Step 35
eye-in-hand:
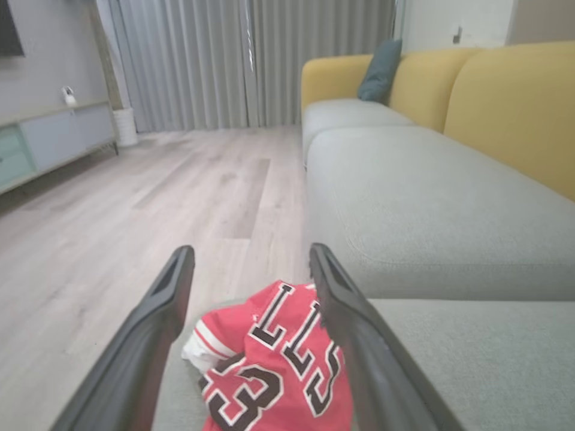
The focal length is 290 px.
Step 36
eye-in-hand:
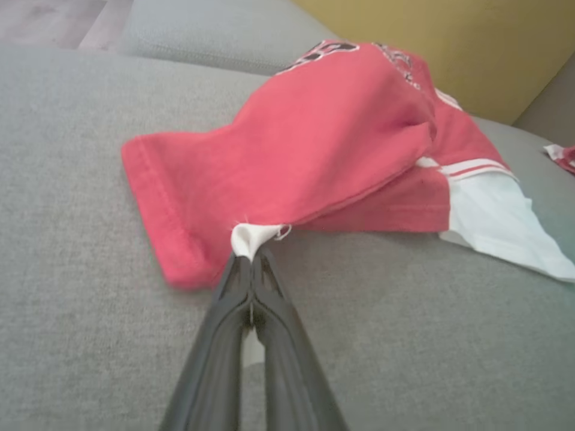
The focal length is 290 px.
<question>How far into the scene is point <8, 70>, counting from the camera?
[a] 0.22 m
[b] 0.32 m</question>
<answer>[a] 0.22 m</answer>
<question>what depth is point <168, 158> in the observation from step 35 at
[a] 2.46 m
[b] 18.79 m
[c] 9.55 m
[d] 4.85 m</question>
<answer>[a] 2.46 m</answer>
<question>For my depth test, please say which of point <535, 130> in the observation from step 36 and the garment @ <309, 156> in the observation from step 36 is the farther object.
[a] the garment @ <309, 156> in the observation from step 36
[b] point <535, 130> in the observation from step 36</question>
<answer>[b] point <535, 130> in the observation from step 36</answer>
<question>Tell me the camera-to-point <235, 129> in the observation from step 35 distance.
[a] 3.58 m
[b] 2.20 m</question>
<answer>[a] 3.58 m</answer>
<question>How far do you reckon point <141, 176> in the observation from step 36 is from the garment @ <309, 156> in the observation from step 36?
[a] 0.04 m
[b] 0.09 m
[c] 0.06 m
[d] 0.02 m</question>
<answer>[b] 0.09 m</answer>
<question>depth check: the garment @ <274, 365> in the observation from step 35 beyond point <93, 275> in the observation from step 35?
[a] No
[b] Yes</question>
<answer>[a] No</answer>
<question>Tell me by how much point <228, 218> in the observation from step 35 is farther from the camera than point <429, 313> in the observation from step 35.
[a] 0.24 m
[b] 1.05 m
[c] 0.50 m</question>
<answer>[b] 1.05 m</answer>
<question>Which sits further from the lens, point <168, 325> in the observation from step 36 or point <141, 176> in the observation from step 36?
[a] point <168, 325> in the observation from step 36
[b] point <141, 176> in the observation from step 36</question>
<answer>[b] point <141, 176> in the observation from step 36</answer>
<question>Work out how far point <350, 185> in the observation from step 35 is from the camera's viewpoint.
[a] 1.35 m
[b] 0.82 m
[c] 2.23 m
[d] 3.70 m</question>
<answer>[b] 0.82 m</answer>
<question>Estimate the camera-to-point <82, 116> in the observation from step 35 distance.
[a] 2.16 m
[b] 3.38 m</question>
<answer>[a] 2.16 m</answer>
